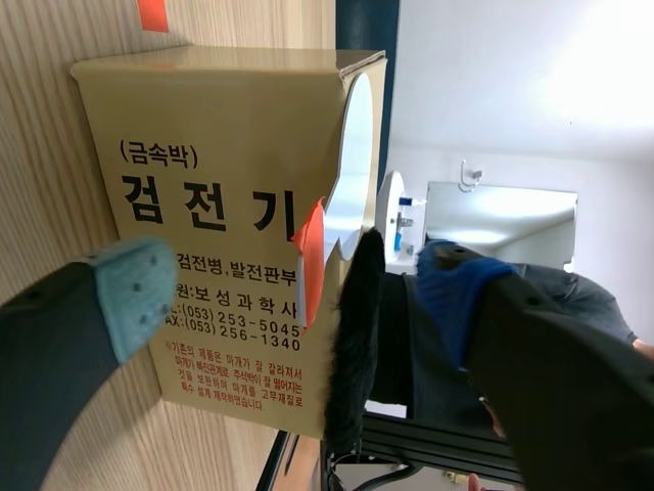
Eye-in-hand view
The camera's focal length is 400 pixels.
1. Looking at this photo, what's the depth of the point at (69, 304), in centimeters? A rough figure will do. Answer in JSON.
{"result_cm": 8}
2. Estimate the true distance between the point at (567, 428) and the point at (483, 18). Report lengths in centimeters. A rough figure will do. Answer in JSON.
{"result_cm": 163}
3. Given 80 cm, is the point at (483, 18) nearer the camera than that? Answer in JSON.
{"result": false}
4. Tell me if the point at (500, 155) is farther away than the point at (219, 78). Answer in JSON.
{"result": true}
